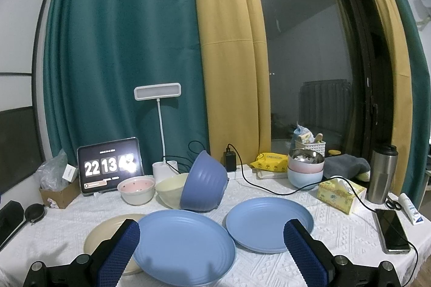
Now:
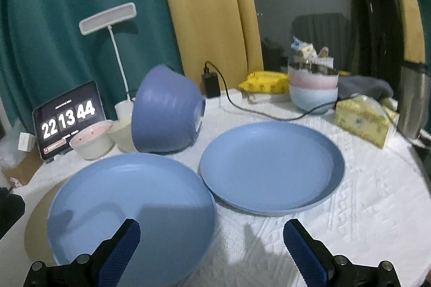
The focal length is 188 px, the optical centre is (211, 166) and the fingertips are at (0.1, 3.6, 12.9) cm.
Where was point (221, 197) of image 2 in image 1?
[238, 241]
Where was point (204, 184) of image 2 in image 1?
[229, 234]
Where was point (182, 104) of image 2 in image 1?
[217, 182]
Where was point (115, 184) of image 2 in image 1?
[170, 228]
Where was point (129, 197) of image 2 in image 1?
[180, 237]
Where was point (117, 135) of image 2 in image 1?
[164, 193]
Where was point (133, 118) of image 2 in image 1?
[185, 188]
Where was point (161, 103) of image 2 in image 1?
[205, 180]
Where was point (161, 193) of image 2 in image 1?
[202, 237]
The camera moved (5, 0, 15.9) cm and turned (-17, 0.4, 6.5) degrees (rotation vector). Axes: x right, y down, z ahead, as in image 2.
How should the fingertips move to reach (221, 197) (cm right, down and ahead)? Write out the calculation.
In image 1: (238, 241)
Lens distortion: too large to triangulate
Depth ~ 19.9 cm
Right of the camera = (x - centre x) * depth / focal length = (221 - 211) * 19.9 / 188 = 1.1 cm
Down from the camera = (y - centre y) * depth / focal length = (197 - 166) * 19.9 / 188 = 3.3 cm
From the fingertips = (right, down, depth) - fingertips = (1.1, 3.3, 19.9) - (0.1, 3.6, 12.9) = (1.0, -0.3, 7.0) cm
Would the fingertips close on that exact spot? no
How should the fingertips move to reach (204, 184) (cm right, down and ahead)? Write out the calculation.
In image 1: (229, 234)
Lens distortion: small
With the camera's turn undone = (229, 234) rotated by (17, -0.4, -6.5) degrees = (231, 173)
Disparity in x = 231 - 204 = 27 px
Pixels from centre = 231 - 211 = 20 px
Depth = (focal length * move right - pixels from centre * move ahead) / disparity = (188 * 5 - 20 * 15.9) / 27 = (940 - 318) / 27 = 622 / 27 = 23.0 cm
Right of the camera = (x - centre x) * depth / focal length = (204 - 211) * 23.0 / 188 = -0.9 cm
Down from the camera = (y - centre y) * depth / focal length = (184 - 166) * 23.0 / 188 = 2.2 cm
From the fingertips = (right, down, depth) - fingertips = (-0.9, 2.2, 23.0) - (0.1, 3.6, 12.9) = (-1.0, -1.4, 10.1) cm
Would the fingertips close on that exact spot? no
